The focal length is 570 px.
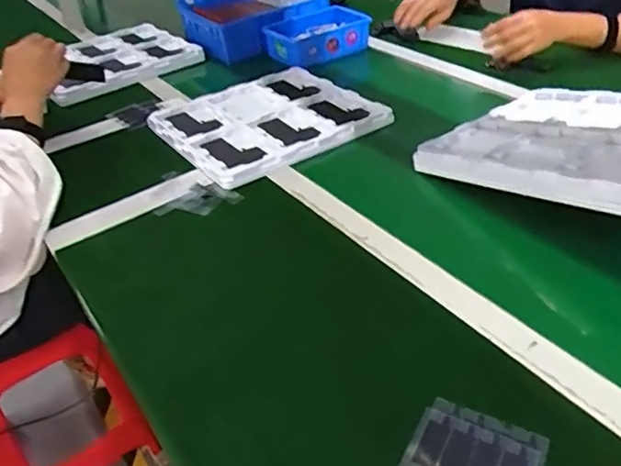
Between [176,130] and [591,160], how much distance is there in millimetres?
677

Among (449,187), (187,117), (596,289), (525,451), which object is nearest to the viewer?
(525,451)

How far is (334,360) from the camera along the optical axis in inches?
23.77

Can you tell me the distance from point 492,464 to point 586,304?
0.30 meters

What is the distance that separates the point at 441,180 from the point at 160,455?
2.974 ft

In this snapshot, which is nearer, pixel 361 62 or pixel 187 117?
pixel 187 117

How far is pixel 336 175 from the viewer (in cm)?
82.2

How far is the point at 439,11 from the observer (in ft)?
3.95

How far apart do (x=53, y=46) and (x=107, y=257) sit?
484mm

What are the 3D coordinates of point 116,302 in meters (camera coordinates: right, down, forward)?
(-0.242, 0.086, 0.709)

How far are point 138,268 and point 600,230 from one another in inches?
22.54

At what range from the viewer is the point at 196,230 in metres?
0.78

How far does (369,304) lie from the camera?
622 millimetres

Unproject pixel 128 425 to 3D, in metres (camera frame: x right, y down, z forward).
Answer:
(-0.377, 0.398, 1.178)

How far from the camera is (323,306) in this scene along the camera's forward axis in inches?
24.11

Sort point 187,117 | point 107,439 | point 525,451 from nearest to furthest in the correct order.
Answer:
1. point 525,451
2. point 187,117
3. point 107,439

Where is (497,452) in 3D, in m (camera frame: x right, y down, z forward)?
(0.147, 0.173, 0.449)

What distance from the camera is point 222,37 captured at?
135.9 centimetres

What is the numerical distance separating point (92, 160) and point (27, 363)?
1.284ft

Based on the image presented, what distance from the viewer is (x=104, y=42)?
1682 millimetres

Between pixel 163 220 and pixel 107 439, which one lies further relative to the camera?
pixel 107 439

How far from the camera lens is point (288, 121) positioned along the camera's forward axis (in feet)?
3.17
